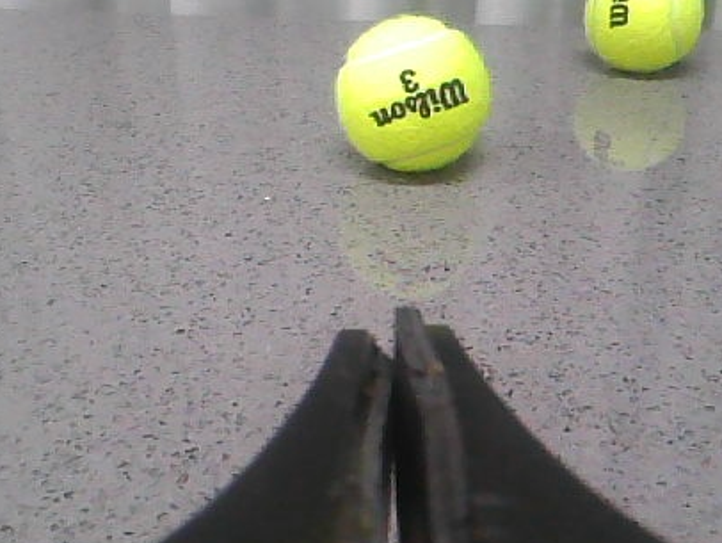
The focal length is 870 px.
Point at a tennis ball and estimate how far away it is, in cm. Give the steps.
Location: (413, 93)
Edges: (335, 93), (491, 93)
Size in the image = 491 - 335 = 156 px
Real size: about 6.8 cm
Distance from the camera = focal length * real size / size in the image = 870 * 6.8 / 156 = 37.9 cm
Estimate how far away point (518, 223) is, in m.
0.348
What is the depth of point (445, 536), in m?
0.079
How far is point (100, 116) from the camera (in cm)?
45.9
